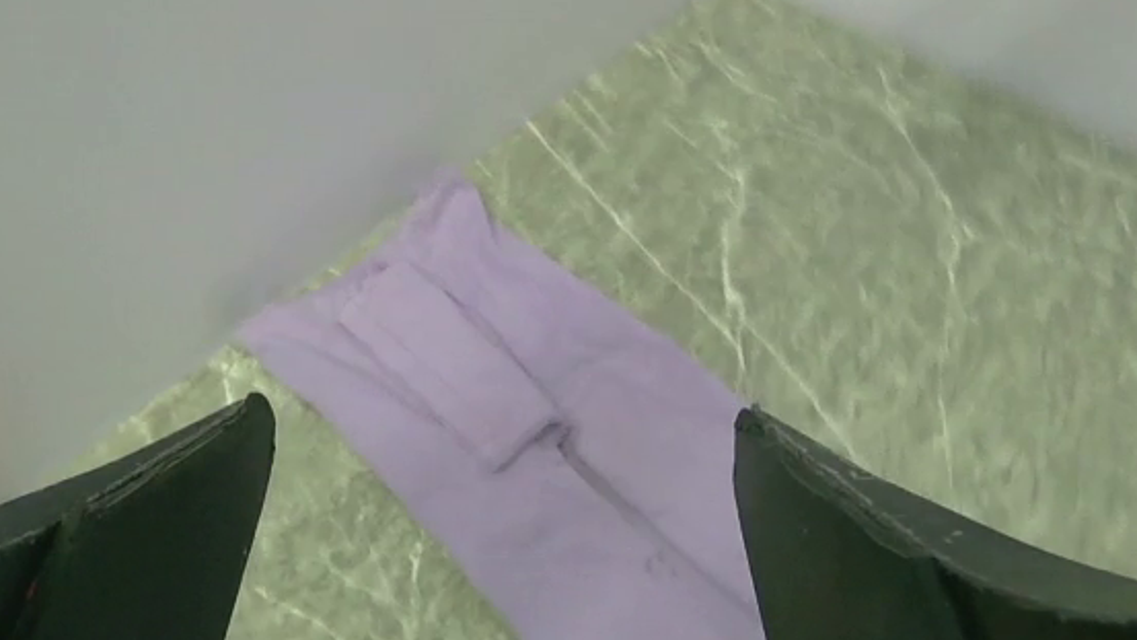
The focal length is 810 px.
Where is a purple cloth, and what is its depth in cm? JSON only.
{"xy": [541, 427], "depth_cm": 58.0}
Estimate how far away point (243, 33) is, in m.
0.504
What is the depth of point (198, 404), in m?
0.613
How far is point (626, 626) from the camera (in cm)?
50.5
